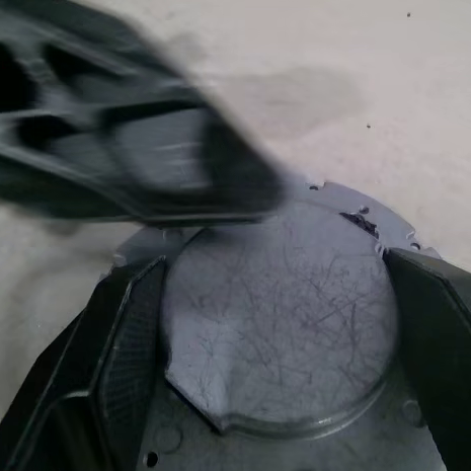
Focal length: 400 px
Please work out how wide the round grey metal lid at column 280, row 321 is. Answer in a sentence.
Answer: For the round grey metal lid at column 280, row 321, the width is 2.1 inches.
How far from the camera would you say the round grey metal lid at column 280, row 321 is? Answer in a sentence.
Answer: The range from the camera to the round grey metal lid at column 280, row 321 is 3.5 inches.
